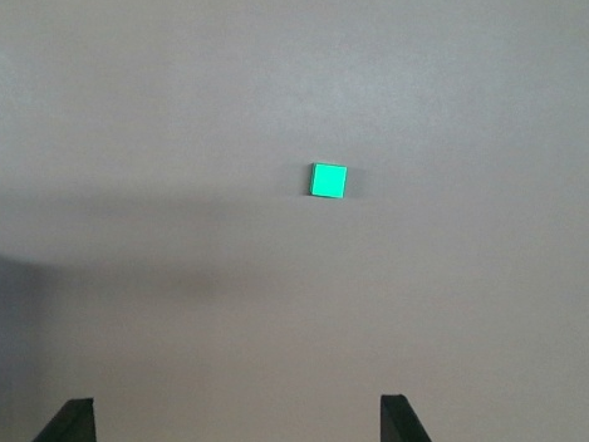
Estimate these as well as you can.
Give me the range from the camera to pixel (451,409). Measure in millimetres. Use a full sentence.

From the lens, pixel (451,409) is about 642 mm away.

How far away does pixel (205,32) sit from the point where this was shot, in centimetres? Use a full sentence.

Looking through the camera, pixel (205,32) is about 55.0 cm away.

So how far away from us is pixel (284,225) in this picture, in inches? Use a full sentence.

Pixel (284,225) lies at roughly 23.3 in from the camera.

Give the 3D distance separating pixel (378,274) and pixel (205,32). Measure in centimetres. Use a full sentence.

The Euclidean distance from pixel (378,274) to pixel (205,32) measures 35.3 cm.

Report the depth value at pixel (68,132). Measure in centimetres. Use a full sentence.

The depth of pixel (68,132) is 56.3 cm.

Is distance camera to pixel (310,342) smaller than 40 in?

Yes

